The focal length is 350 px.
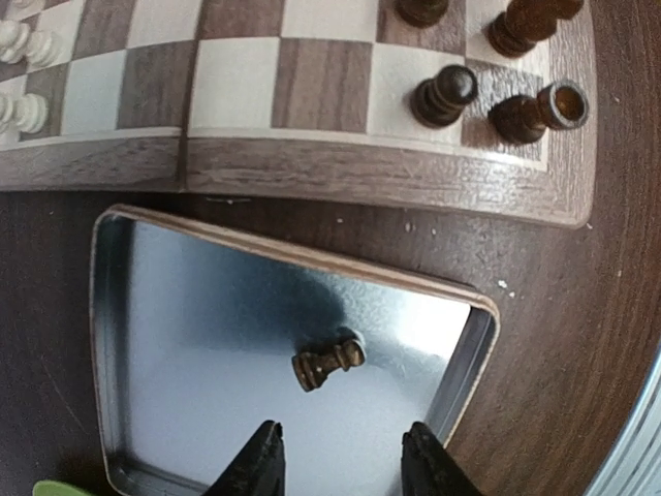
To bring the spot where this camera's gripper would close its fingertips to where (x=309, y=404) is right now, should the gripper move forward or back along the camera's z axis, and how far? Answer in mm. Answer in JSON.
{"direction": "forward", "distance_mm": 52}

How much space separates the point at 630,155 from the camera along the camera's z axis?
122 mm

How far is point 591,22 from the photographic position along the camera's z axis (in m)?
0.089

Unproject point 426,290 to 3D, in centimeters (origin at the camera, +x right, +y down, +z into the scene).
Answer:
(3.0, 1.2, 11.9)

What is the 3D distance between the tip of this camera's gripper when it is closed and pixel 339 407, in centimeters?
5.4

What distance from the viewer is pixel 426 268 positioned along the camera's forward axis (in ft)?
0.441

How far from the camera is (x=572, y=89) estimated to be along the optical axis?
6.8cm

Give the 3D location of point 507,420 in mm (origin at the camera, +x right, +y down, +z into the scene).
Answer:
(85, 82, 149)

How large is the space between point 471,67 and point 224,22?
0.269 ft

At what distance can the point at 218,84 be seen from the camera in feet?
0.318

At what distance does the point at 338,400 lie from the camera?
14.4 cm

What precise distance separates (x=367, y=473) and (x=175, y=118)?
0.178m

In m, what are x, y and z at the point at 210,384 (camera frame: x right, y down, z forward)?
(-0.059, 0.058, 0.144)

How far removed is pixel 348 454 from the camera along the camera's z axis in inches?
5.94

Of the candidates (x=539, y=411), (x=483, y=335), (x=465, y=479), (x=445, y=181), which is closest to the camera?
(x=465, y=479)

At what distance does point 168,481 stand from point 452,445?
0.531 ft

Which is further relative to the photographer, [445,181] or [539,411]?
[539,411]

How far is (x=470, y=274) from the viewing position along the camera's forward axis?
135mm

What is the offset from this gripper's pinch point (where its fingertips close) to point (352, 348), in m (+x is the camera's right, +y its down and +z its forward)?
(0.004, -0.018, 0.036)

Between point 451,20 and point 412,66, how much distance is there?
0.024 m

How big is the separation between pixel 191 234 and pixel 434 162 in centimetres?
8.6

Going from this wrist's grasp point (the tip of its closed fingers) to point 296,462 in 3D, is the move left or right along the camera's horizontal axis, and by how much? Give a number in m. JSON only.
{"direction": "left", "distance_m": 0.022}

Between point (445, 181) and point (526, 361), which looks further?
point (526, 361)

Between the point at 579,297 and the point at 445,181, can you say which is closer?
the point at 445,181

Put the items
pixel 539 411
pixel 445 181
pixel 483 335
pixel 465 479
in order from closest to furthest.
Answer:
pixel 465 479, pixel 445 181, pixel 483 335, pixel 539 411

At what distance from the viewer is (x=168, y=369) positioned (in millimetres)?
143

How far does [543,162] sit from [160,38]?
0.453 ft
